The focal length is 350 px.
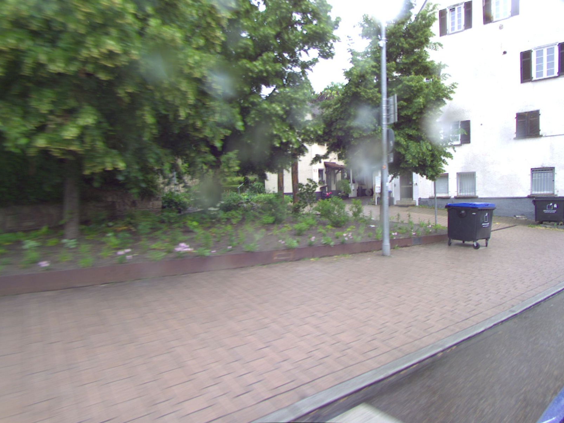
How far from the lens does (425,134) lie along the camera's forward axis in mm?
11033

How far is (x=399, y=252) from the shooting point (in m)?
8.89

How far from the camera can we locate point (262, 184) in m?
27.1

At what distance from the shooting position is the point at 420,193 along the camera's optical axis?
2028cm

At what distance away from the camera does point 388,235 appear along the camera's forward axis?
32.1 feet

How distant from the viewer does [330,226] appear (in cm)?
1068

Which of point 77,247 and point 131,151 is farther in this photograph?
point 131,151

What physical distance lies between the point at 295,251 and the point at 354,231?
8.74 ft

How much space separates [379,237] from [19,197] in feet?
33.7

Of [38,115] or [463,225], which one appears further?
[463,225]

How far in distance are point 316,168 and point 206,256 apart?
1951cm

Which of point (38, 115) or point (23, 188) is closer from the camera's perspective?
point (38, 115)

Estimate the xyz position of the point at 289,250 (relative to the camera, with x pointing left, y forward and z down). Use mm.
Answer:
(-176, 7588, 814)

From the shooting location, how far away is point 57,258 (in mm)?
5575

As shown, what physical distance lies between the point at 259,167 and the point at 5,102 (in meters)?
7.63

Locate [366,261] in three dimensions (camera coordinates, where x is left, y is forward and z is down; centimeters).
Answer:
(-190, 776, 108)

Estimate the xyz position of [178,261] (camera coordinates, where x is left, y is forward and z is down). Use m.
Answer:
(1.78, 6.15, 0.83)

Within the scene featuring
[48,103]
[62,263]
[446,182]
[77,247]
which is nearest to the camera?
[48,103]

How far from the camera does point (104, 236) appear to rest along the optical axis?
7.10 m

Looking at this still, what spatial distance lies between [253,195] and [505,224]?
638 inches

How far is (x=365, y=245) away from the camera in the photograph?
29.6 ft

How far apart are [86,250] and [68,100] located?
2.36 meters

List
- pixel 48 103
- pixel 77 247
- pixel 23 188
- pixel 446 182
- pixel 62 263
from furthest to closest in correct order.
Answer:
1. pixel 446 182
2. pixel 23 188
3. pixel 77 247
4. pixel 62 263
5. pixel 48 103
